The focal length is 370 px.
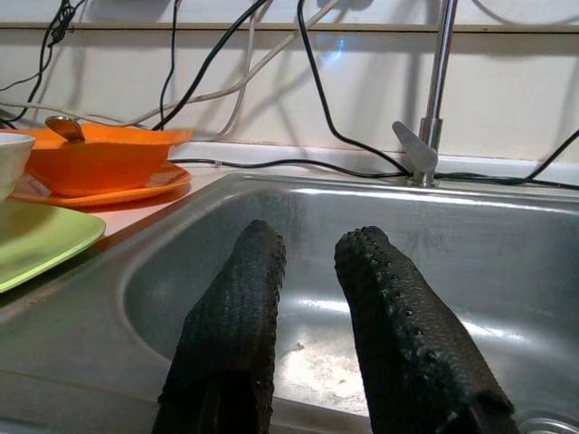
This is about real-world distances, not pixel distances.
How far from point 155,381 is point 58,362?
0.122 ft

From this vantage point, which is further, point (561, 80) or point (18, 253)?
point (561, 80)

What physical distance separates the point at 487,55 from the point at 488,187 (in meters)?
0.178

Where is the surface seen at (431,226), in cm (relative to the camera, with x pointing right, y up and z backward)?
(18.1, -1.7, -45.6)

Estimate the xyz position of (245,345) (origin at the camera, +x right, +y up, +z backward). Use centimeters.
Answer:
(-0.7, -2.2, -6.1)

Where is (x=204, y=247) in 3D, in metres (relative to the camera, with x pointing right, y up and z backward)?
(-0.082, -0.034, -0.357)

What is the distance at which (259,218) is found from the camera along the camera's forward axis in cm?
44.9

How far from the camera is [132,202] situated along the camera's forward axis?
0.362 metres

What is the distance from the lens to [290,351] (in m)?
0.442

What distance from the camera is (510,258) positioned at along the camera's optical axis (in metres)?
0.443

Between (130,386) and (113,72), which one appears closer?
(130,386)

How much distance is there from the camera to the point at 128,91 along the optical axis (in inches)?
23.13

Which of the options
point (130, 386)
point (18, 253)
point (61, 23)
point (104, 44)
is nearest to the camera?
point (130, 386)

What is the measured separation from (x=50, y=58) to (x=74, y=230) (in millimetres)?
529

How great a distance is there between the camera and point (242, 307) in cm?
6.6

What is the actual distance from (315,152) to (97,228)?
1.253ft

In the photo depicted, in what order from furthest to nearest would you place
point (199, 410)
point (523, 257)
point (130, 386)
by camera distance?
point (523, 257)
point (130, 386)
point (199, 410)

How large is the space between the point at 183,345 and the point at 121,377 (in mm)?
76

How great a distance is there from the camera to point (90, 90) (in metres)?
0.605

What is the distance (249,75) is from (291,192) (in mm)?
164

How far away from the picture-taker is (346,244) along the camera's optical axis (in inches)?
4.08

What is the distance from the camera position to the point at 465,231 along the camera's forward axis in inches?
17.69

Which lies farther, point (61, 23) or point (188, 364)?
point (61, 23)
